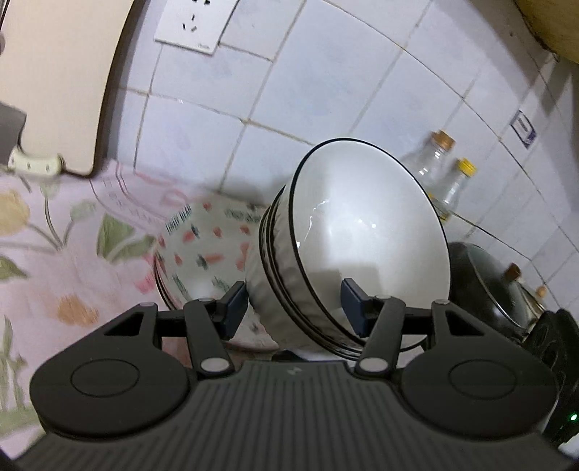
i need the depth for pixel (269, 45)
Approximately 11.6 inches.
From pixel (173, 145), how far is pixel (410, 248)?
Approximately 13.9 inches.
What distance is pixel (468, 37) from the camera at?
Approximately 11.3 inches.
Who's farther from the camera here, pixel (504, 356) or pixel (410, 248)?
Pixel (410, 248).
Could you estimate how far pixel (473, 111) is from the camera?
Approximately 14.9 inches.
please estimate depth for pixel (255, 208)
Approximately 14.3 inches.
Q: distance between pixel (468, 37) and pixel (504, 356)?
Approximately 18.6 inches.
